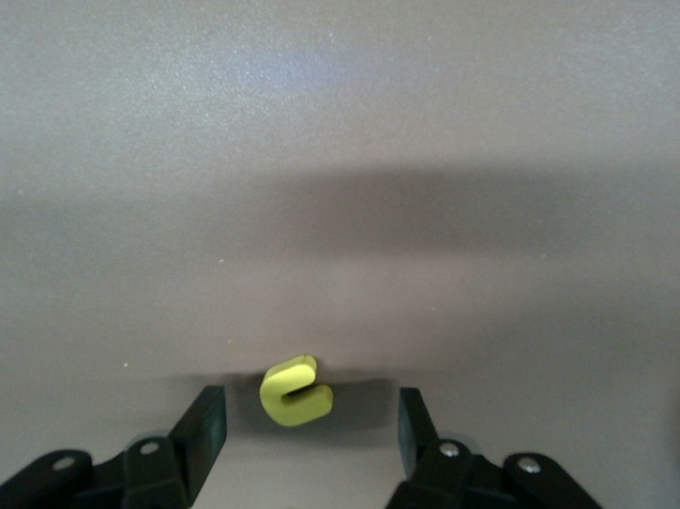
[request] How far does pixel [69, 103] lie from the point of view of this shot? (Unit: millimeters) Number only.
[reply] 139
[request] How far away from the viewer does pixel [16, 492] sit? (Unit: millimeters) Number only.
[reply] 95
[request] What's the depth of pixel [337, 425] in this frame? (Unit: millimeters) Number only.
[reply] 165
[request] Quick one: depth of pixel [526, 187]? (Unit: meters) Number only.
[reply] 0.140
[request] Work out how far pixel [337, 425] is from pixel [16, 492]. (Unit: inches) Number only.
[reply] 4.0
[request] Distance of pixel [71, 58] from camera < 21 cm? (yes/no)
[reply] Yes
